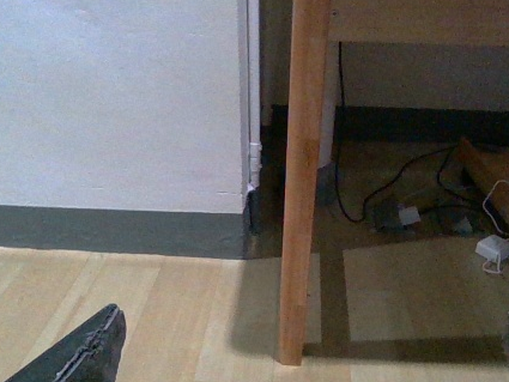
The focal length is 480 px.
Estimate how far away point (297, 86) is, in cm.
55.5
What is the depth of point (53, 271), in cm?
93.8
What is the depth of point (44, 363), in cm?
7.9
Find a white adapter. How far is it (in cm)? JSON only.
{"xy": [494, 248], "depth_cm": 104.6}
